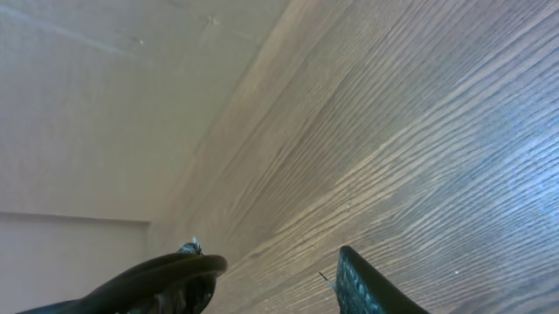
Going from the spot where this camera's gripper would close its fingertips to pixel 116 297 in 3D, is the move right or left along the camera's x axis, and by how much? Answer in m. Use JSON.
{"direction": "left", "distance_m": 0.032}

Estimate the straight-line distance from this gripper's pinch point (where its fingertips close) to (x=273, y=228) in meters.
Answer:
0.367

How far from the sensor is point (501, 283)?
0.213 meters

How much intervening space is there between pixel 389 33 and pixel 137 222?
1.024m

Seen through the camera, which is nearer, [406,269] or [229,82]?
[406,269]

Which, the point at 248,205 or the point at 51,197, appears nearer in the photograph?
the point at 248,205

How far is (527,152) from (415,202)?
9.7 cm

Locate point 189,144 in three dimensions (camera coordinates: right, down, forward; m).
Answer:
(-0.243, -0.030, 0.784)

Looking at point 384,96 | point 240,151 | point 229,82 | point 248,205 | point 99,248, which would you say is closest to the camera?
point 384,96

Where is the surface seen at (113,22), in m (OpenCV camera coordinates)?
(-0.293, -0.239, 0.504)

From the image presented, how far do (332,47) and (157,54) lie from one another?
0.358 metres

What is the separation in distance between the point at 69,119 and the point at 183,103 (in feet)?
0.832

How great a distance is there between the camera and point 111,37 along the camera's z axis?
523 mm

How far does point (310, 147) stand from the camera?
1.368 ft

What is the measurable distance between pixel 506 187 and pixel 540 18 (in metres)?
0.137

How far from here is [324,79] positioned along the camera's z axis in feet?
1.376

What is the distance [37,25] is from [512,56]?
66.9 centimetres

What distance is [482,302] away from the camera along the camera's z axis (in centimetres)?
22.0

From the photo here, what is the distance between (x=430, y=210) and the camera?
26.5 centimetres

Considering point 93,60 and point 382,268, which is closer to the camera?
point 382,268

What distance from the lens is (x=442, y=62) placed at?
28.0 centimetres

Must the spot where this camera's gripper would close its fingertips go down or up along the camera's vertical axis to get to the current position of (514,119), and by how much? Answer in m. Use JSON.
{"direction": "up", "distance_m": 0.064}

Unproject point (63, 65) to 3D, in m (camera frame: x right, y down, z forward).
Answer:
(-0.413, -0.173, 0.542)

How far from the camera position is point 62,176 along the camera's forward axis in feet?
2.512

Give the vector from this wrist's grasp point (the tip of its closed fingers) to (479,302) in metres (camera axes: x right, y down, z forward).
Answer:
(0.160, 0.081, 0.127)

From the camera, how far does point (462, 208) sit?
0.243 meters

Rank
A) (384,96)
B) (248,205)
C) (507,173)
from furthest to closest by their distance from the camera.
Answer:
(248,205) > (384,96) > (507,173)
